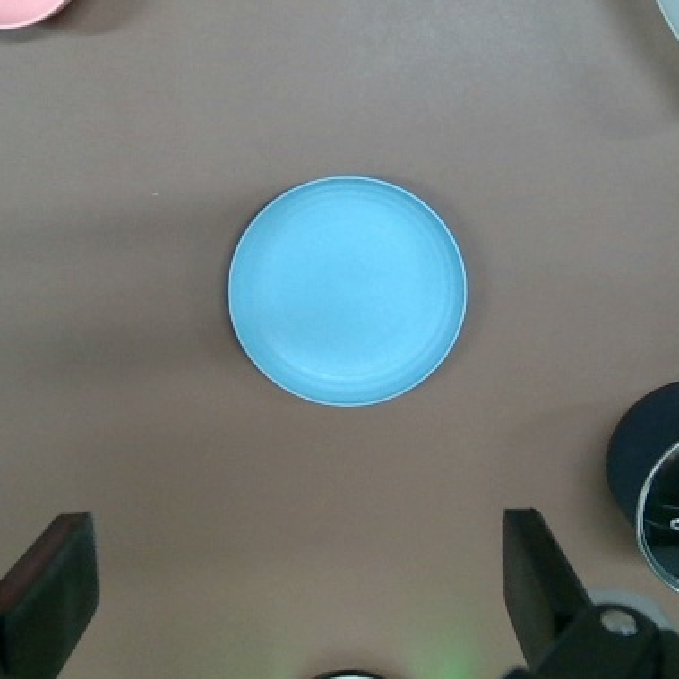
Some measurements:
Robot, how far are your fingertips from the blue plate at column 346, row 291? In centimeters, please.
Answer:
approximately 43.6 cm
